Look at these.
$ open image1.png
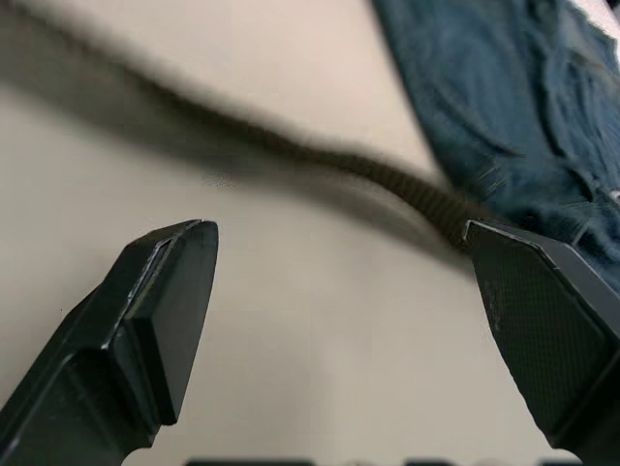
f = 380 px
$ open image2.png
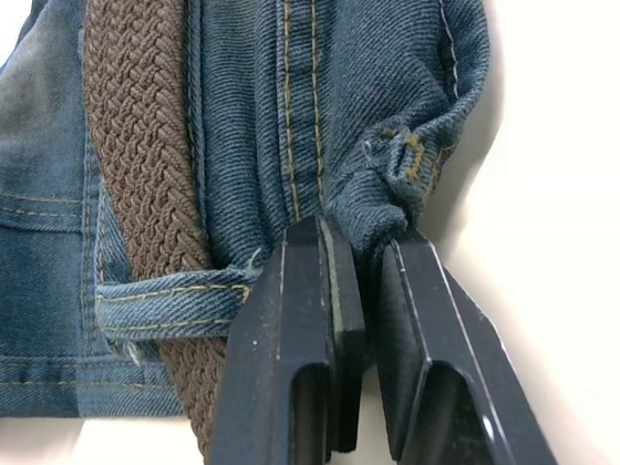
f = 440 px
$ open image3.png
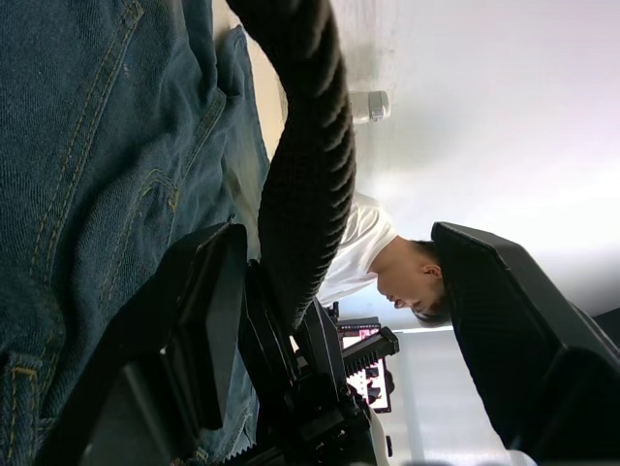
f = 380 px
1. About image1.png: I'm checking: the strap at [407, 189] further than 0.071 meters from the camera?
Yes
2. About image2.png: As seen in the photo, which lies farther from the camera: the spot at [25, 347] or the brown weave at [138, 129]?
The spot at [25, 347]
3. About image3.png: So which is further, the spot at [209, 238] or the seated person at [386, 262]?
The seated person at [386, 262]
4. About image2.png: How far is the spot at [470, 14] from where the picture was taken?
Around 0.093 meters
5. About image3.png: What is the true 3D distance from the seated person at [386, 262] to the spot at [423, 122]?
Around 0.340 meters
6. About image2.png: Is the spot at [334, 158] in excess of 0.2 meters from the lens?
No
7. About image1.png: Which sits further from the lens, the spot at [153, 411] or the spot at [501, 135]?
The spot at [501, 135]
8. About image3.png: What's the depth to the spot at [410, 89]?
Around 0.776 meters
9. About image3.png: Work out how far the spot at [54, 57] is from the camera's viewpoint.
Around 0.137 meters
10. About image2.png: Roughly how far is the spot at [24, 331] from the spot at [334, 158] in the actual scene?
Around 0.109 meters
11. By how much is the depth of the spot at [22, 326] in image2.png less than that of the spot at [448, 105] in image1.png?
0.079 meters
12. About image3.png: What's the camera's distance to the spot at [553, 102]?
Around 0.811 meters
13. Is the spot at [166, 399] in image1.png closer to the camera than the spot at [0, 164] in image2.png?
Yes
